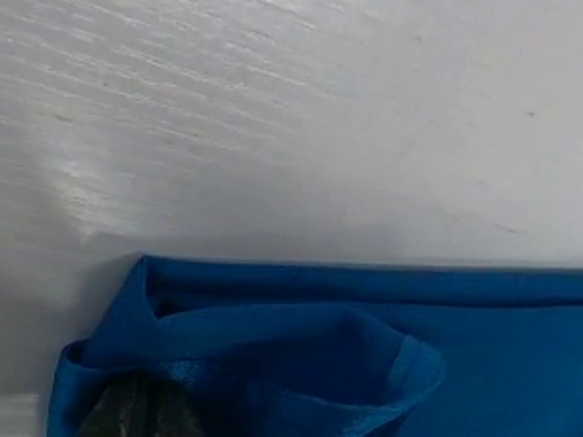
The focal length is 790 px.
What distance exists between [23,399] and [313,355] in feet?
0.186

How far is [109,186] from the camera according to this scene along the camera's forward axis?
0.431ft

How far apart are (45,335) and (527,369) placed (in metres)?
0.124

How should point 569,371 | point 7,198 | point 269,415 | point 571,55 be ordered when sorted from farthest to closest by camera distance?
point 569,371, point 571,55, point 269,415, point 7,198

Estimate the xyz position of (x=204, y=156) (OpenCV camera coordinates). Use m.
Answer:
(-0.015, -0.011, 0.138)

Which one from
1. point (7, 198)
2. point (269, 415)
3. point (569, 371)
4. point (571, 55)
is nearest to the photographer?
point (7, 198)

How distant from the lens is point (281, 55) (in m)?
0.137

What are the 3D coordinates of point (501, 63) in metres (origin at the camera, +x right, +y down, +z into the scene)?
(0.039, -0.029, 0.161)

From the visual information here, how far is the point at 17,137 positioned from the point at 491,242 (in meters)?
0.109

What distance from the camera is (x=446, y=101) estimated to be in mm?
159

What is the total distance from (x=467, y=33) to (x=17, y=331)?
9.8 centimetres

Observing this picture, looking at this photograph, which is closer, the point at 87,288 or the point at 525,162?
the point at 87,288

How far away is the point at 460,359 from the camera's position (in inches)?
7.53

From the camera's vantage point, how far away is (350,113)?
149 millimetres

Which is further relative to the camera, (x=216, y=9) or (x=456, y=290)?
(x=456, y=290)

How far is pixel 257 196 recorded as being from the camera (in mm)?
147

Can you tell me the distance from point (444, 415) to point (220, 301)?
0.264 feet

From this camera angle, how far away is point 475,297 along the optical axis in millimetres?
186

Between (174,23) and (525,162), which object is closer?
(174,23)

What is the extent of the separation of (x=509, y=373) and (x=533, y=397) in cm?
1.5

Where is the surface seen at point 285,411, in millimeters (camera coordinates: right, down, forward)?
(-1, 36, 146)

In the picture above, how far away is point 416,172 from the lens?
0.163 m

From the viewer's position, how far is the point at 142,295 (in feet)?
0.443
